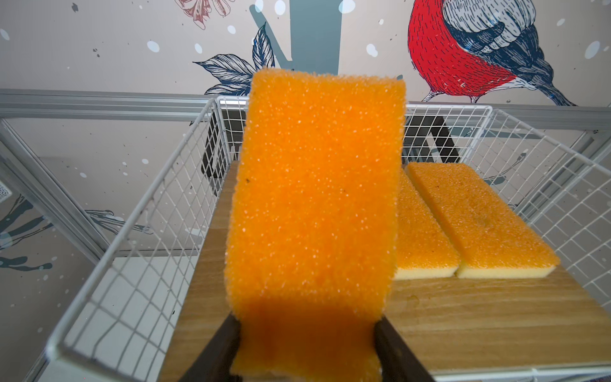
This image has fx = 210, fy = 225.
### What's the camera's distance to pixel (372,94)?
Approximately 3.5 inches

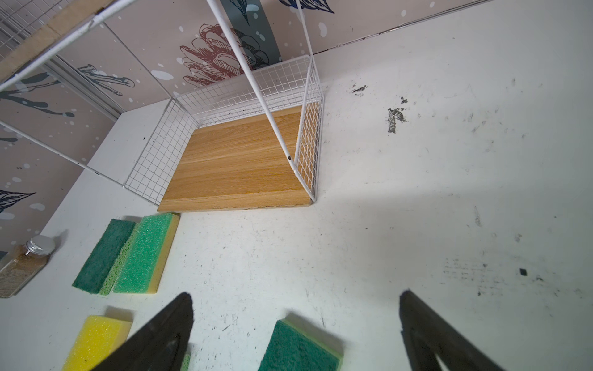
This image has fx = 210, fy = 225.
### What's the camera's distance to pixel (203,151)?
Approximately 16.5 inches

